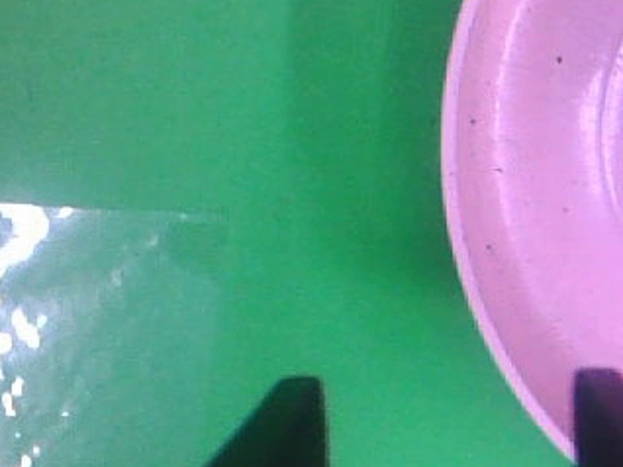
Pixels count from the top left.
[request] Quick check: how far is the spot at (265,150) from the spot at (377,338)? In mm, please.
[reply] Straight line: 53 millimeters.
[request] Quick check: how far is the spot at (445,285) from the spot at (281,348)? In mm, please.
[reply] Straight line: 42 millimeters.
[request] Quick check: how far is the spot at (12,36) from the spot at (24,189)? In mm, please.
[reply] Straight line: 35 millimeters.
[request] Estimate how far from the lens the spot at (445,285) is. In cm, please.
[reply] The depth is 23.8 centimeters.
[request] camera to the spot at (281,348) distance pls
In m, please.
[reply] It's about 0.240 meters away.
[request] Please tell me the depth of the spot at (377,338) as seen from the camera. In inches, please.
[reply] It's 9.4 inches away.
